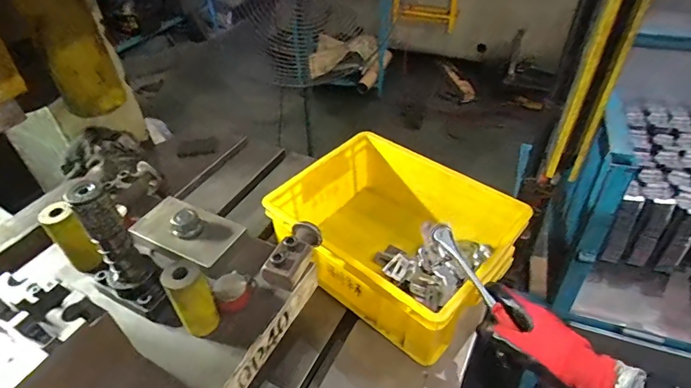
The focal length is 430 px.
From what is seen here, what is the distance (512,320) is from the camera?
0.497 m

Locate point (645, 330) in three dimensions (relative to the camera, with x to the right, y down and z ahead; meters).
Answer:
(0.652, 0.297, 0.940)

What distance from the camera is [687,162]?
1103mm

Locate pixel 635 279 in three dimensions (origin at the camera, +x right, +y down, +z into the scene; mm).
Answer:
(730, 214, 1085)

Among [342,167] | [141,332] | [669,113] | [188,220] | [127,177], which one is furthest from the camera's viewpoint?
[669,113]

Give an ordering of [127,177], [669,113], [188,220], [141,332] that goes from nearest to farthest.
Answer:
[141,332] → [188,220] → [127,177] → [669,113]

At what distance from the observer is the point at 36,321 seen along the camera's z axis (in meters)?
0.419

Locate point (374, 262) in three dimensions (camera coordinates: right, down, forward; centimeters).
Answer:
(5.0, 11.8, 74.5)

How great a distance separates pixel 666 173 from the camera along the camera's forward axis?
1.077 m

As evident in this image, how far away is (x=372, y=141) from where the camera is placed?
2.699 ft

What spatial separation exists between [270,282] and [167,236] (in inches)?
6.49

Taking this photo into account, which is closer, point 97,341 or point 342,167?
point 97,341

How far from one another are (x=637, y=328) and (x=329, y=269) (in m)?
0.737

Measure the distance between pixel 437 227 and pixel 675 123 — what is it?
1.086 m

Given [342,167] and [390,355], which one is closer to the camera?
[390,355]

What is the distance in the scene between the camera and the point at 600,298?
1031 mm

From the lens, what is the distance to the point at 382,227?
0.816 meters

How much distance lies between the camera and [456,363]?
2.001 ft

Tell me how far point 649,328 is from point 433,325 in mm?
700

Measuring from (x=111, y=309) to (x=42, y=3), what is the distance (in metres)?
0.404

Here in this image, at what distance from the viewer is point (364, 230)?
0.814 m

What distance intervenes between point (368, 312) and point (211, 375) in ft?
0.858

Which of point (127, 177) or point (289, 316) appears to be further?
point (127, 177)
